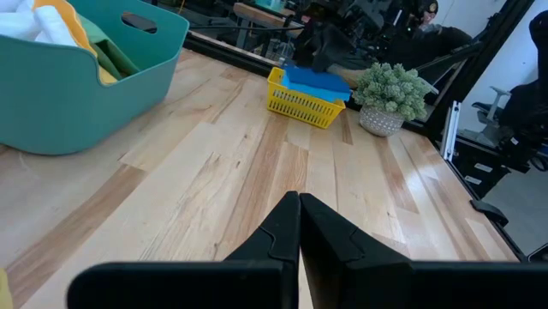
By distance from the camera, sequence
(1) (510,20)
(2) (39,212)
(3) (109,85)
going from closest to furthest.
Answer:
(2) (39,212) → (3) (109,85) → (1) (510,20)

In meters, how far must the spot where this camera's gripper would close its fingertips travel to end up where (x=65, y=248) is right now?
0.215

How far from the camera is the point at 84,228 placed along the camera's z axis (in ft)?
0.774

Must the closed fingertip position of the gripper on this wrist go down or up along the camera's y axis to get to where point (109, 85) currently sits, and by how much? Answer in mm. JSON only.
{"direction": "up", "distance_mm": 92}

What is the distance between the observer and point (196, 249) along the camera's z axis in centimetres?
25.6

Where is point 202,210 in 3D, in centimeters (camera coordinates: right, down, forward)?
(-7.8, 5.6, 29.5)

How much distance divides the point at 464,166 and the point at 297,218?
880 mm

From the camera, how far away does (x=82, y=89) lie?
0.810 ft

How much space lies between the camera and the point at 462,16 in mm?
660

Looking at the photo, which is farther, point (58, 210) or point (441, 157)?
point (441, 157)

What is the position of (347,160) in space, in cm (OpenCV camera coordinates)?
(12.6, 0.5, 49.2)

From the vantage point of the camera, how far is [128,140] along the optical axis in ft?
1.139

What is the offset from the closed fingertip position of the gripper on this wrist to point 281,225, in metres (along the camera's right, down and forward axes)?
(-0.009, -0.001, -0.034)

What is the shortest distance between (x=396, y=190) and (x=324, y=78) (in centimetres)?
26.0

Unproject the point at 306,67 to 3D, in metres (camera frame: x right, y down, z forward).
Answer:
(0.063, -0.188, 0.575)

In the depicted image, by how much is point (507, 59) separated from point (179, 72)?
0.807 meters

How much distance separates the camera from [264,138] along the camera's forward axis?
0.464m

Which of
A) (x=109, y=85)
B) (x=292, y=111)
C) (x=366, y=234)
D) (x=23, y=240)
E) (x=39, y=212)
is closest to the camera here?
(x=366, y=234)

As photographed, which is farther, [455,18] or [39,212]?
[455,18]

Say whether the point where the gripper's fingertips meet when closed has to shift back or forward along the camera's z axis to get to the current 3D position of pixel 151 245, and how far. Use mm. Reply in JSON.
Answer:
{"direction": "forward", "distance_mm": 134}

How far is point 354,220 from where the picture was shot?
1.181 ft

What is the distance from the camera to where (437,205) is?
0.461m

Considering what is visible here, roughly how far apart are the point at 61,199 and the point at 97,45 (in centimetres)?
21.0

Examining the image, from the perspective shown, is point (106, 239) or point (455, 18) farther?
point (455, 18)

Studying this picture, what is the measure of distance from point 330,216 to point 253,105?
501mm

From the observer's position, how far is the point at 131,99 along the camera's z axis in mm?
342

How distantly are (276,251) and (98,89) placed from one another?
277mm
